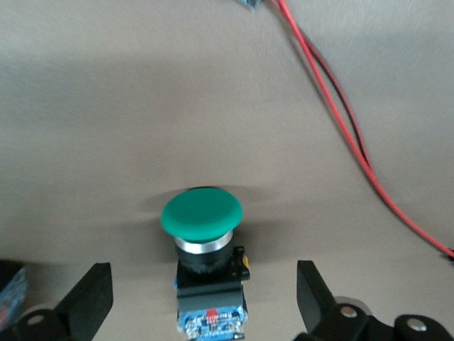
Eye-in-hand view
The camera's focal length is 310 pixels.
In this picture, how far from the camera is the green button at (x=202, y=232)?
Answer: Around 14.1 centimeters
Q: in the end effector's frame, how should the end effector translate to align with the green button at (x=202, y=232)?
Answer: Left: 0.0 centimeters, then up: 2.7 centimeters
